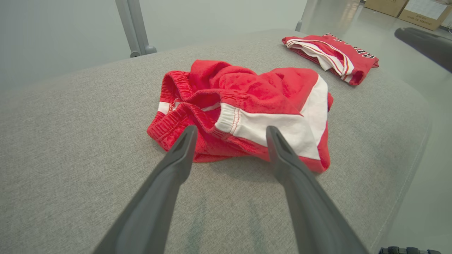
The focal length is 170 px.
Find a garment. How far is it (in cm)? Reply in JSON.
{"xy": [225, 99], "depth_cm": 14.0}
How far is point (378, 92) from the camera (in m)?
0.344
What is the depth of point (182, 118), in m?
0.182
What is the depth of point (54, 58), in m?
0.496
